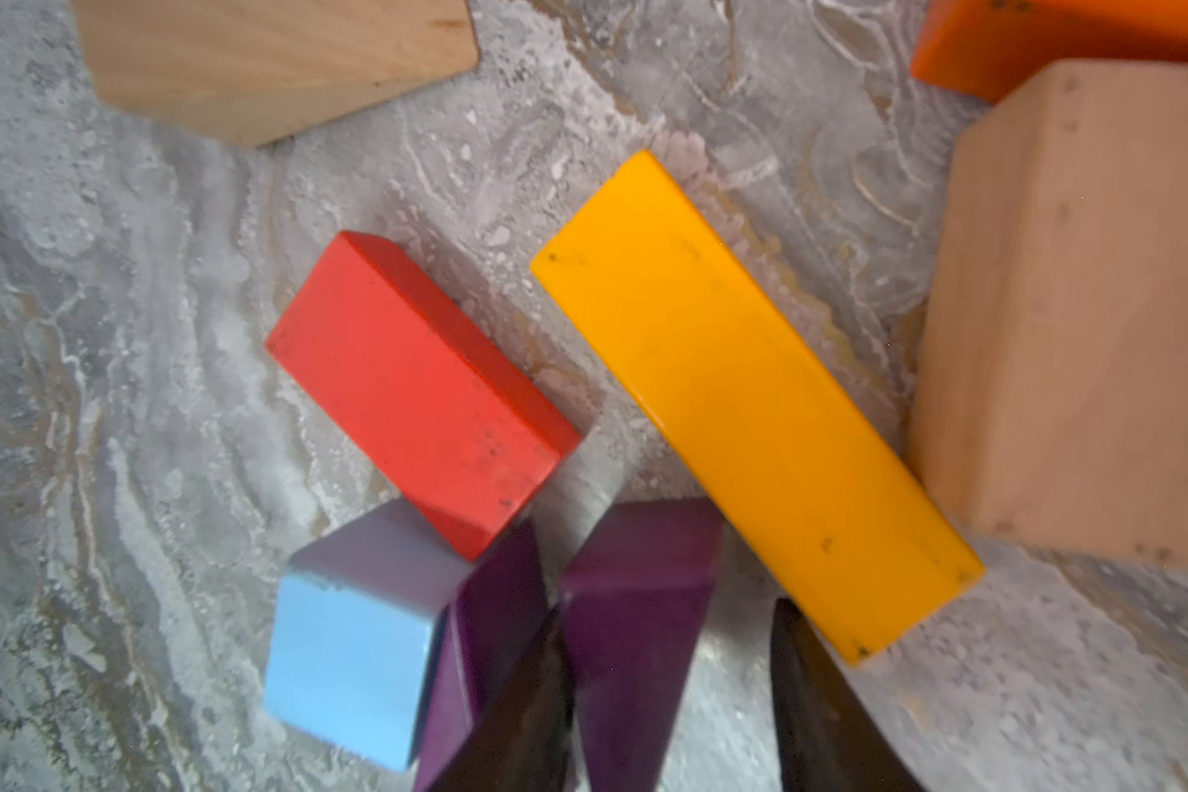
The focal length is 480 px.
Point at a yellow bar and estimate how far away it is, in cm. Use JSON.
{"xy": [744, 409], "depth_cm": 8.4}
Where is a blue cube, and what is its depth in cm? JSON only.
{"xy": [352, 663], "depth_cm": 8.5}
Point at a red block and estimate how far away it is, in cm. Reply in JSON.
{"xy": [417, 395], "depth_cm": 9.4}
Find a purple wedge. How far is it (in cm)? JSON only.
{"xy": [635, 640], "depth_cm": 7.4}
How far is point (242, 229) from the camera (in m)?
0.11
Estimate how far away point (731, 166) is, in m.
0.10
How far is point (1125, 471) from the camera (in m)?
0.06
